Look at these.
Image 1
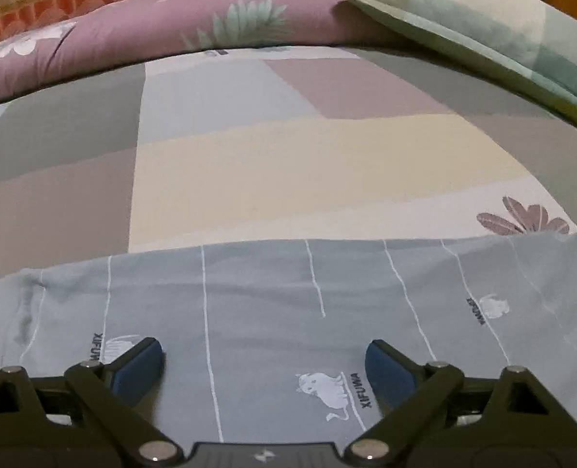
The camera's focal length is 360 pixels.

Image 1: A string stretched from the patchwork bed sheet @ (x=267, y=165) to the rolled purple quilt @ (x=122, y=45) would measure 16 in.
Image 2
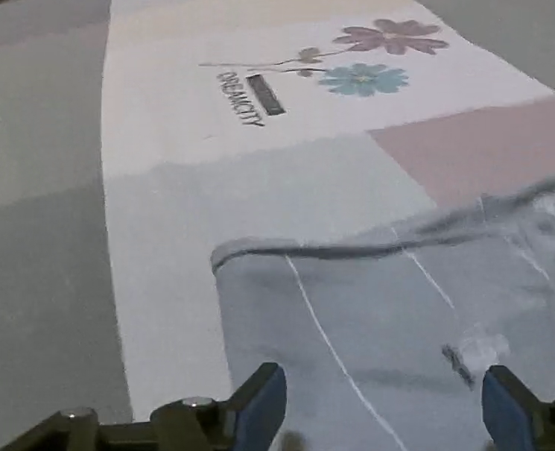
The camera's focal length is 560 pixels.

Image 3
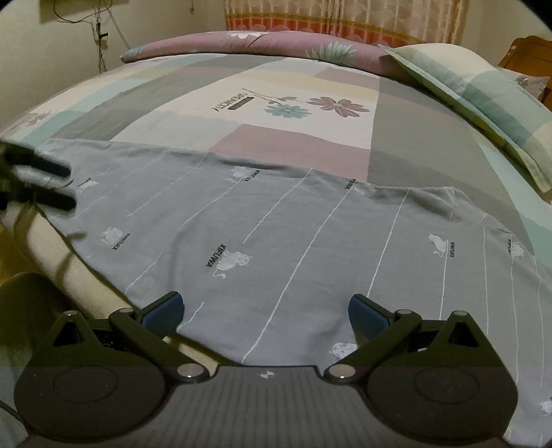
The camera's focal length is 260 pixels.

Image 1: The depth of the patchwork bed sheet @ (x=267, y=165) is 10 in.
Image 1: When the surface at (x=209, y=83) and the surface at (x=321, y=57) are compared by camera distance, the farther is the surface at (x=321, y=57).
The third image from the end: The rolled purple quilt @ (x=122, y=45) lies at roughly 19 in from the camera.
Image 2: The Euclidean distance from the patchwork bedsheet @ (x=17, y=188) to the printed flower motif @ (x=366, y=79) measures 11 in.
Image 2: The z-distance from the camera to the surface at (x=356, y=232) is 11 in.
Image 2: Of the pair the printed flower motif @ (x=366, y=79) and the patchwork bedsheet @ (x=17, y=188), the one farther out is the printed flower motif.
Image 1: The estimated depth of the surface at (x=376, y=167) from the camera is 11 in.
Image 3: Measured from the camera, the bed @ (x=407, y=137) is 13 in away.
